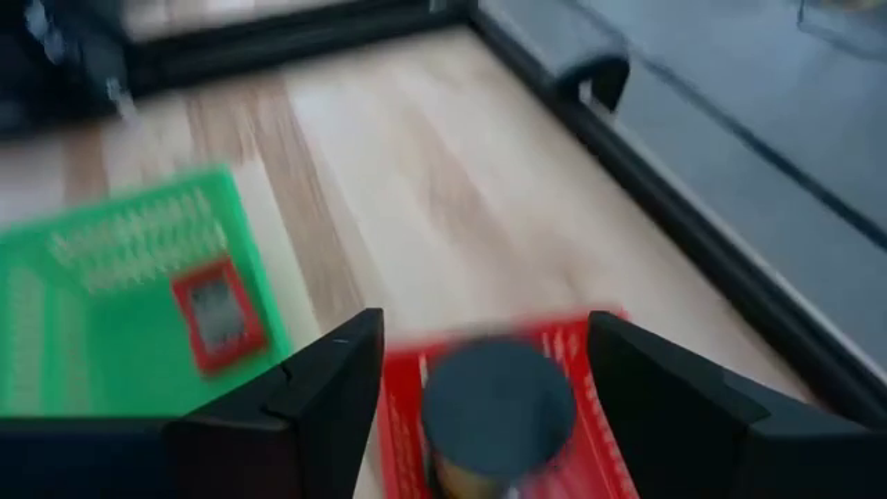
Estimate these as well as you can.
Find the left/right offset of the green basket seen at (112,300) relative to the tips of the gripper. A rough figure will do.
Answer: left: 8 inches
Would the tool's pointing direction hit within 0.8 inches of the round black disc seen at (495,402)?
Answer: no
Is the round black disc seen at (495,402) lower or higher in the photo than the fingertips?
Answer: lower
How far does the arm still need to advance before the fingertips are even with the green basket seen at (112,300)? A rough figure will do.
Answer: 5 inches
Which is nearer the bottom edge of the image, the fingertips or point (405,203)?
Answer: the fingertips
